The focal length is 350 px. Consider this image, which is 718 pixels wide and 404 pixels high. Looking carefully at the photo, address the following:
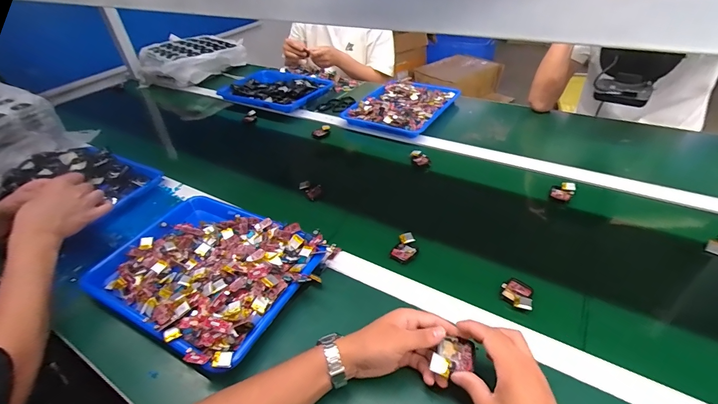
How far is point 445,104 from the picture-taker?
3.269 feet

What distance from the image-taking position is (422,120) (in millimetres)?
905

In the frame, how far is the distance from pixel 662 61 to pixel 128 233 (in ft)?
3.749

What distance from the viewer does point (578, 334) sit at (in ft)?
1.518

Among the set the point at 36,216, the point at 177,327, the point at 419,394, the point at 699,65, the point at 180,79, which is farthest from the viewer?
the point at 180,79

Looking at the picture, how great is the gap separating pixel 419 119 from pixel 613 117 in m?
0.547

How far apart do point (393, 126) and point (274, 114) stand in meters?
0.391

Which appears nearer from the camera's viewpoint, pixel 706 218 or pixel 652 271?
pixel 706 218

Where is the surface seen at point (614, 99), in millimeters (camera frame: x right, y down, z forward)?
(547, -220, 760)

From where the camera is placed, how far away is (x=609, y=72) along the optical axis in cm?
75.8

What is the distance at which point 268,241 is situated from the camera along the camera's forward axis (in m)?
0.592

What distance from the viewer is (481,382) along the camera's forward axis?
368 mm

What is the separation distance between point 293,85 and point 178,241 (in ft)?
2.203

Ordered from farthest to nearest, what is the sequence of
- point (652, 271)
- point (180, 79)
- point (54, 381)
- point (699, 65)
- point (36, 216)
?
point (180, 79), point (652, 271), point (699, 65), point (54, 381), point (36, 216)

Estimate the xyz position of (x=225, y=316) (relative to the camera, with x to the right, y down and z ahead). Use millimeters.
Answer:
(-172, 148, 458)

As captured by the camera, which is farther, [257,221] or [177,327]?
[257,221]

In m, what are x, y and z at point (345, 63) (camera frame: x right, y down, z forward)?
(-0.044, -0.470, 1.203)

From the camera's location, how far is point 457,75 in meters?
2.334

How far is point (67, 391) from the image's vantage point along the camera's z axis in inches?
23.01

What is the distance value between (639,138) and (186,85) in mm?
1413

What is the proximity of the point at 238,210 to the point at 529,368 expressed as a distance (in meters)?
0.566

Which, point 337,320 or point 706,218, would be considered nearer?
point 337,320

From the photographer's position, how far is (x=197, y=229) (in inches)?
25.18
